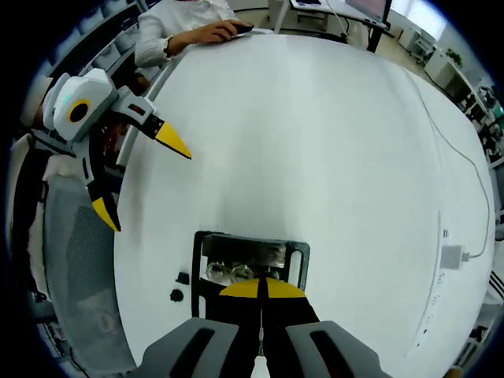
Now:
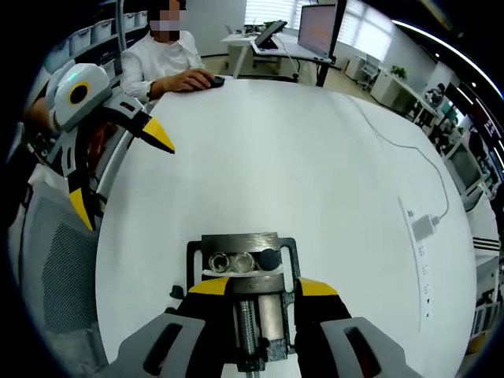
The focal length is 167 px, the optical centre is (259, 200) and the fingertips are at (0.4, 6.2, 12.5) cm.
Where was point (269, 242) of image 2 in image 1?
[272, 258]
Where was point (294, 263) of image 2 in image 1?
[303, 272]
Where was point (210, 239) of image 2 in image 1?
[215, 244]
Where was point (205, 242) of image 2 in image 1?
[207, 248]
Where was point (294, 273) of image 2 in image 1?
[300, 280]
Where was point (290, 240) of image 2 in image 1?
[304, 246]
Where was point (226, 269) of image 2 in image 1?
[221, 279]
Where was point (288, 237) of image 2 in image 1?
[303, 242]
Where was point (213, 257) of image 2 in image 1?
[211, 265]
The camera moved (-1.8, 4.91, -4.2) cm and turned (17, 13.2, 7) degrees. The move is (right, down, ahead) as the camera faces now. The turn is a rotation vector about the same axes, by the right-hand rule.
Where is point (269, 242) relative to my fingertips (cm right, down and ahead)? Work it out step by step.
Match in image 1: (272, 258)
Lens distortion: small
Without the rotation = (272, 258) rotated by (-17, -13.2, -7) degrees = (244, 322)
Parallax in y = 322 - 242 = 80 px
Pixels from centre = 322 - 200 = 122 px
Depth = (focal length * move down - pixels from centre * move ahead) / parallax = (167 * 4.91 - 122 * (-4.2)) / 80 = (819.97 - (-512.4)) / 80 = 1332.37 / 80 = 16.7 cm
Right of the camera = (x - centre x) * depth / focal length = (269 - 259) * 16.7 / 167 = 1.0 cm
Down from the camera = (y - centre y) * depth / focal length = (242 - 200) * 16.7 / 167 = 4.2 cm
From the fingertips = (right, down, depth) - fingertips = (1.0, 4.2, 16.7) - (0.4, 6.2, 12.5) = (0.6, -2.0, 4.2) cm
Between the fingers? no
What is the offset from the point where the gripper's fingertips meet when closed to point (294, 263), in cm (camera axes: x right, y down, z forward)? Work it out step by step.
Match in image 1: (303, 272)
Lens distortion: small
Without the rotation = (303, 272) rotated by (-17, -13.2, -7) degrees = (281, 332)
Parallax in y = 332 - 263 = 69 px
Pixels from centre = 332 - 200 = 132 px
Depth = (focal length * move down - pixels from centre * move ahead) / parallax = (167 * 4.91 - 132 * (-4.2)) / 69 = (819.97 - (-554.4)) / 69 = 1374.37 / 69 = 19.9 cm
Right of the camera ~ 4.5 cm
Down from the camera ~ 8.0 cm
From the fingertips = (right, down, depth) - fingertips = (4.5, 8.0, 19.9) - (0.4, 6.2, 12.5) = (4.1, 1.8, 7.4) cm
Between the fingers? no
